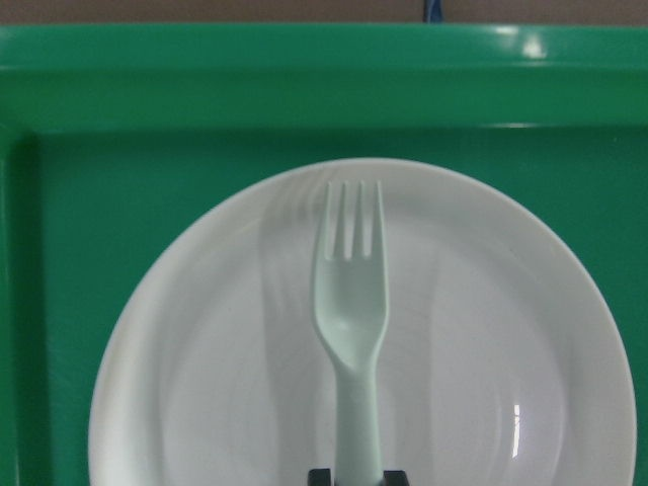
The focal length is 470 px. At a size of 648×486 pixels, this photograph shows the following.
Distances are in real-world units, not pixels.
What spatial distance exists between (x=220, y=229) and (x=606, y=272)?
14.6 centimetres

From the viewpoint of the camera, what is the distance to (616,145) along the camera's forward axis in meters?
0.180

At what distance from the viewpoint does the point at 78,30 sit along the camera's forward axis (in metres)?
0.132

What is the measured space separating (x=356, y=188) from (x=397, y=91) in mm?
35

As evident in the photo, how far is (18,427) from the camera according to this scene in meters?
0.161

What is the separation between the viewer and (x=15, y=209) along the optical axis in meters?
0.162

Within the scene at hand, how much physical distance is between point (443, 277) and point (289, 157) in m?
0.071

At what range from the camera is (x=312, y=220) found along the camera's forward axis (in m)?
0.164

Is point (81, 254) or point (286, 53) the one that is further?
point (81, 254)

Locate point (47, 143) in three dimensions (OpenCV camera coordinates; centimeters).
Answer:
(-9.6, -3.5, 16.3)

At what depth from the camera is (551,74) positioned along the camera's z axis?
15.2 cm

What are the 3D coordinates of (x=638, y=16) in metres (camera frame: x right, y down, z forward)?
(0.122, -0.089, 0.181)

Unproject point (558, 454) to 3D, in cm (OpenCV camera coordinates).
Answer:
(8.5, 7.6, 17.0)

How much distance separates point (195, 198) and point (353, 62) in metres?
0.071

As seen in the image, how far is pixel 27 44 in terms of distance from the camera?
0.437 ft

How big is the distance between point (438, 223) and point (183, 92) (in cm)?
9.7

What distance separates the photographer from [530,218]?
0.162m

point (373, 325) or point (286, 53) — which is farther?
point (373, 325)

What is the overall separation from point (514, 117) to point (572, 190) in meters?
0.036

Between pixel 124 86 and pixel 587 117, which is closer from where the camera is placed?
pixel 124 86

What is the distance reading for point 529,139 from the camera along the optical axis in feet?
0.580
